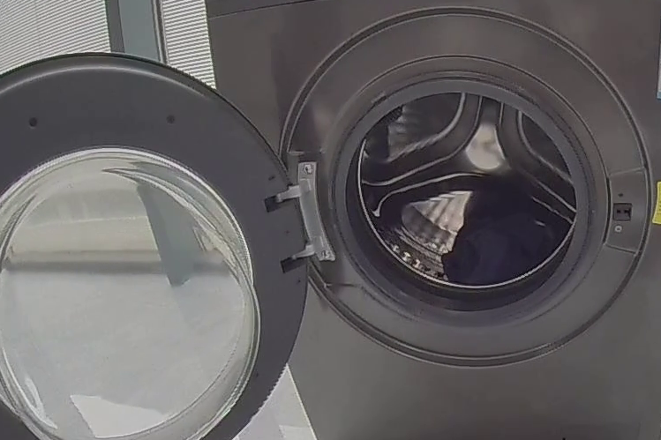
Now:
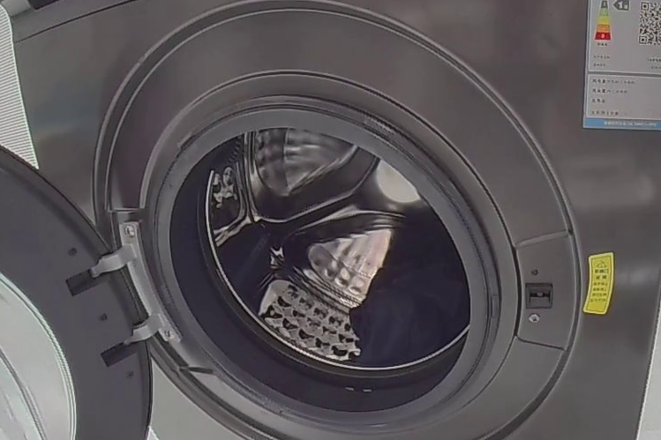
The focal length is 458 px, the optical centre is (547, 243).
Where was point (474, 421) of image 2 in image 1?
[566, 315]
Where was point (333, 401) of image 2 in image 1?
[445, 311]
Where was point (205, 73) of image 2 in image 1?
[397, 52]
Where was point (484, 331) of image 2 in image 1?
[582, 239]
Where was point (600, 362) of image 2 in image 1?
[660, 263]
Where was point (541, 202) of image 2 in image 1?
[627, 146]
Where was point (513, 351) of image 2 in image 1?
[600, 254]
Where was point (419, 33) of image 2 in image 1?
[558, 36]
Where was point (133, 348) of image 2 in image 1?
[301, 261]
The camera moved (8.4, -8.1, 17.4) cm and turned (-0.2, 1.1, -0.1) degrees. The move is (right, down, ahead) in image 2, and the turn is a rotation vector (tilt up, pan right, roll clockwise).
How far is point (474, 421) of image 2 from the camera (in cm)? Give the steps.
Match in image 1: (566, 315)
Lens distortion: too large to triangulate
Estimated depth: about 42.3 cm
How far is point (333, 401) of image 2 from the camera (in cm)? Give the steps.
Match in image 1: (445, 311)
Lens distortion: too large to triangulate
Estimated depth: about 43.7 cm
